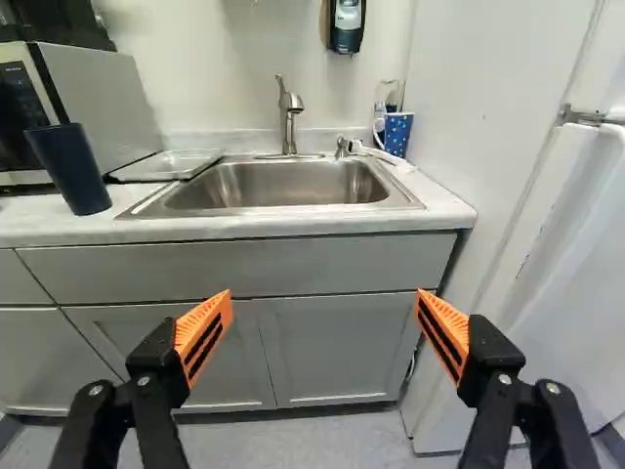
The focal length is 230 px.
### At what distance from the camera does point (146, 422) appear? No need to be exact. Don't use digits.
Three inches.

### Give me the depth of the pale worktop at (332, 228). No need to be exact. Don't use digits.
Seventeen inches.

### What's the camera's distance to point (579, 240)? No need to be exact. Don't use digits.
Eleven inches.

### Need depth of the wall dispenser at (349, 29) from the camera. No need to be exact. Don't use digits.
Twenty-five inches.

